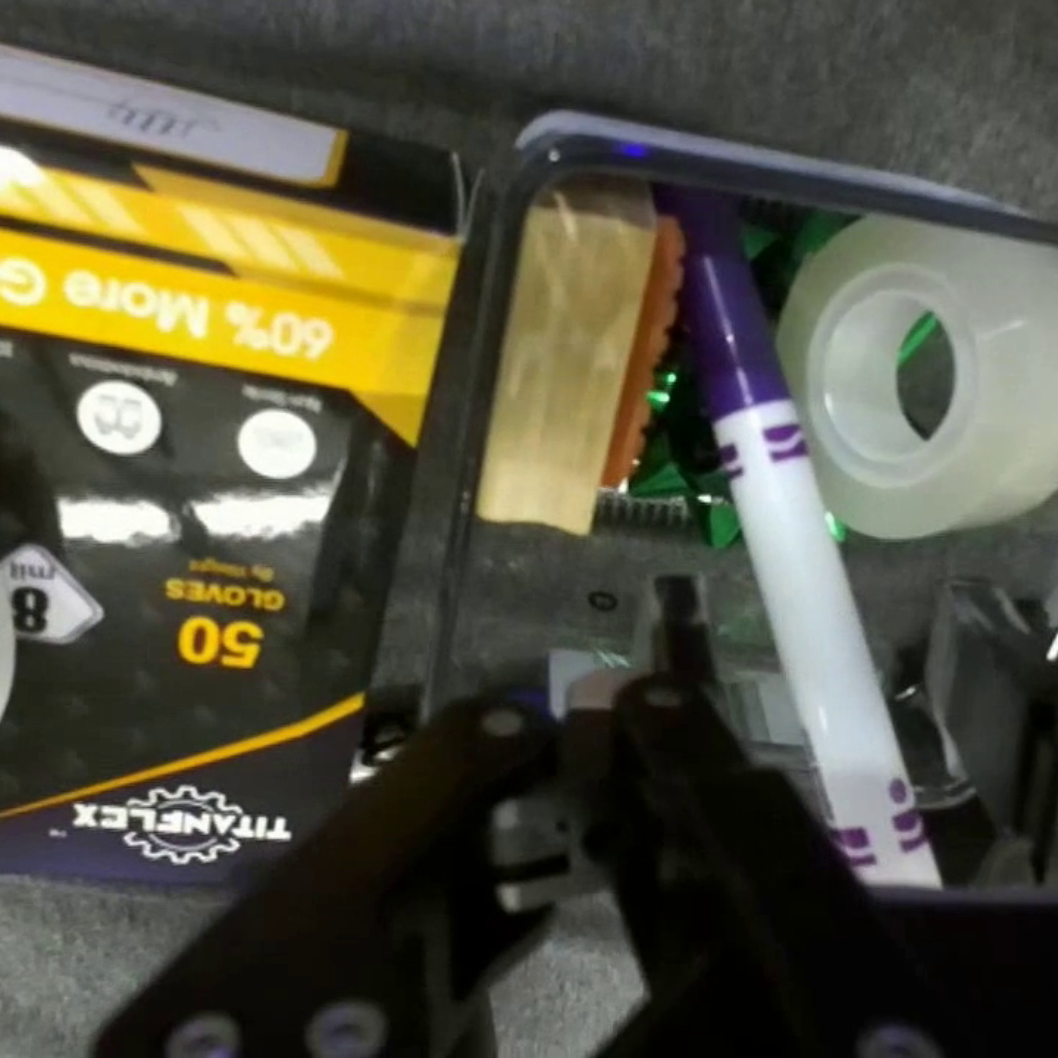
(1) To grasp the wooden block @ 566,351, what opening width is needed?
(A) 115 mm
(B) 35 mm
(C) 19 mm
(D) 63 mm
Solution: C
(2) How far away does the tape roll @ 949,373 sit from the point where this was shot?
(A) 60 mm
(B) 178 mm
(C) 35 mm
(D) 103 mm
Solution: B
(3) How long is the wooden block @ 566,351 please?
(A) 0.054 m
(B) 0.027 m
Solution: A
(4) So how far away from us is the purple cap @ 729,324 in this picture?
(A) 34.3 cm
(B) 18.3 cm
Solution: B
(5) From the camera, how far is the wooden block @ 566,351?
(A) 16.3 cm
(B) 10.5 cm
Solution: A
